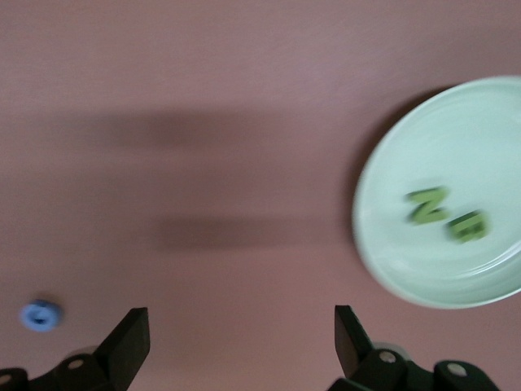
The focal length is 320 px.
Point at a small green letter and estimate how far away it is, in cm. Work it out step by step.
Location: (429, 199)
Endpoints: (427, 189), (430, 221)
Size in pixels = sqrt((430 - 427)**2 + (221 - 189)**2) = 32 px
Actual size ~ 2.9 cm
Distance = focal length * actual size / size in pixels = 320 * 2.9 / 32 = 29.0 cm
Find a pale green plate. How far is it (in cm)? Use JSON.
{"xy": [457, 144], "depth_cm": 26.2}
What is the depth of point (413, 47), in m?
0.24
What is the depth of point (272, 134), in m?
0.26
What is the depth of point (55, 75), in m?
0.25
